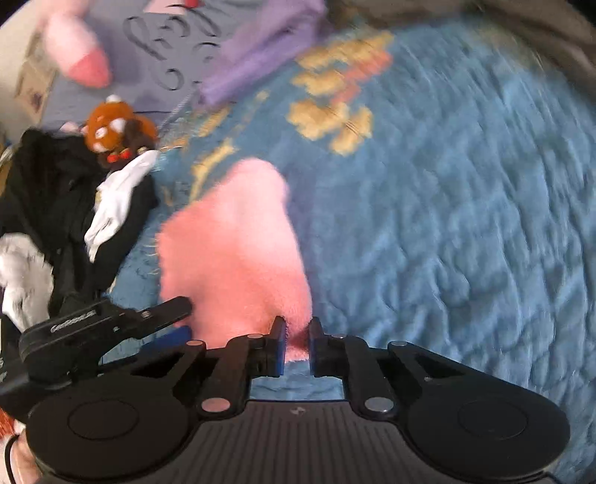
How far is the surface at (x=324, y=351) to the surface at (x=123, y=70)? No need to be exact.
I get 825 millimeters.
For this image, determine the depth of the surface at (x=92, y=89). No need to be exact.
It's roughly 526 millimeters from the lens.
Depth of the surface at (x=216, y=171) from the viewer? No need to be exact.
Looks like 306 millimeters.
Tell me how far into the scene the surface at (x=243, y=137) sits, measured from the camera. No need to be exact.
Close to 287 millimeters.
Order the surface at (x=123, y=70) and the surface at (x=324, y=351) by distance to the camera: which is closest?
The surface at (x=324, y=351).
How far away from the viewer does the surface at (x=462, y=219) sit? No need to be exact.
Somewhere near 128 millimeters.
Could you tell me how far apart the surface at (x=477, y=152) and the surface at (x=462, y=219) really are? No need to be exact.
I'd say 45 millimeters.
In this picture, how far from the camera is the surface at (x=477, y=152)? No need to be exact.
129 millimeters or so.
